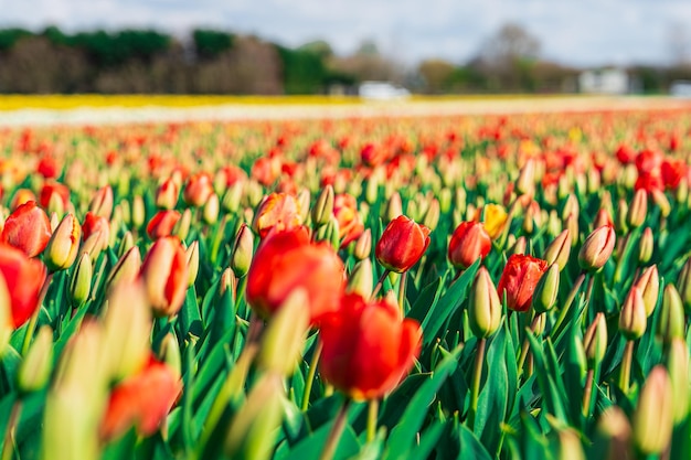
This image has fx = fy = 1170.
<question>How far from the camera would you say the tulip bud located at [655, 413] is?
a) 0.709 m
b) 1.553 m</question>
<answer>a</answer>
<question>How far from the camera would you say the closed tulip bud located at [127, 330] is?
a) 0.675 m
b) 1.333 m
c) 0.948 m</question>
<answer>a</answer>
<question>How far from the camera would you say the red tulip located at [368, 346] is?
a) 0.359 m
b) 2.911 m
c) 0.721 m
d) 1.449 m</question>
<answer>c</answer>
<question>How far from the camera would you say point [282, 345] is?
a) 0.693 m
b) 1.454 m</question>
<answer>a</answer>
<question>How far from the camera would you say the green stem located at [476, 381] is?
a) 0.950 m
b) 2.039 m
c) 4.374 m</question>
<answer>a</answer>
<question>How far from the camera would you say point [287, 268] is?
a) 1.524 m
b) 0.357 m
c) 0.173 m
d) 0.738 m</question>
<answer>d</answer>
